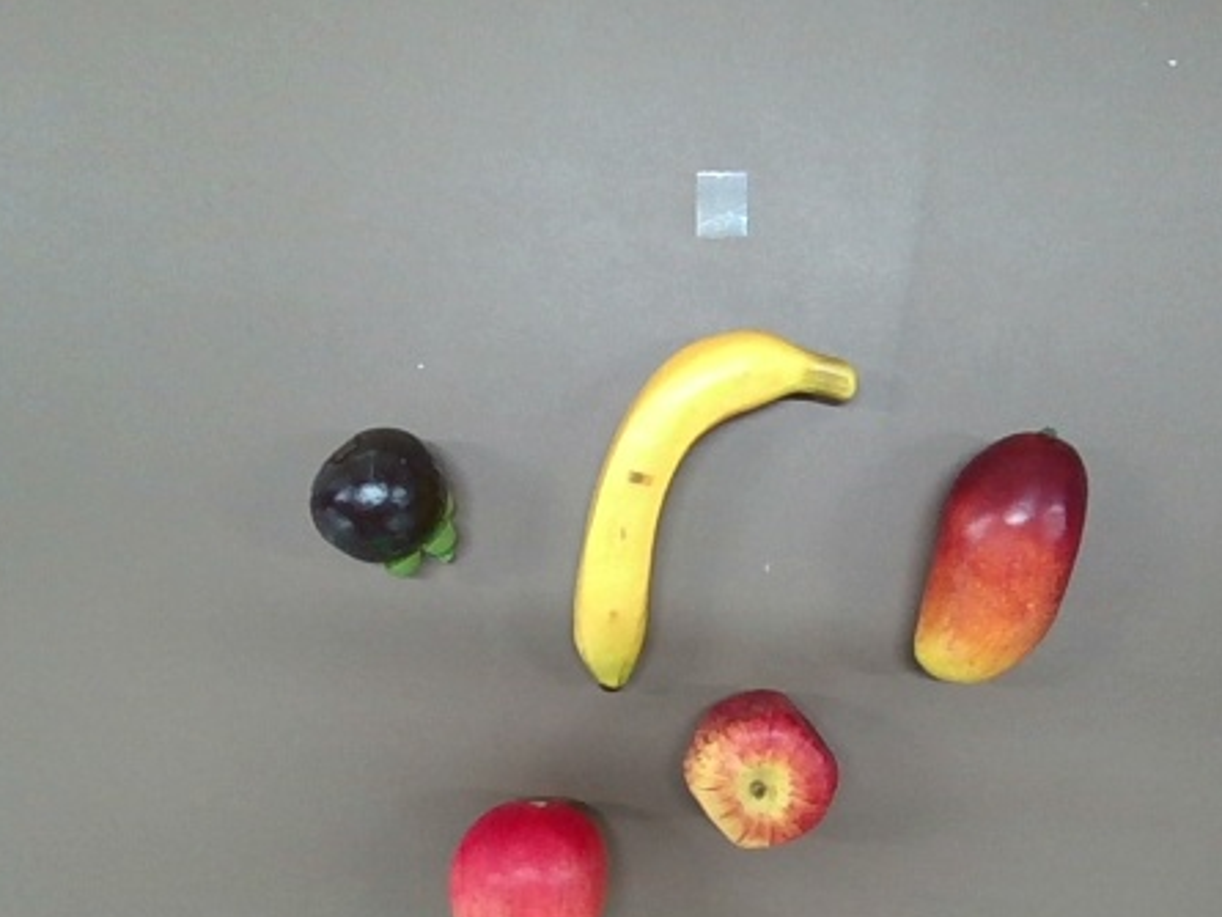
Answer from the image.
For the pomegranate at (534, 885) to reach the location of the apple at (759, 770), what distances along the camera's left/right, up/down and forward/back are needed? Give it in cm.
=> Right: 10.2 cm / up: 5.3 cm / back: 0.4 cm.
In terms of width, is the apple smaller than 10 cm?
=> Yes.
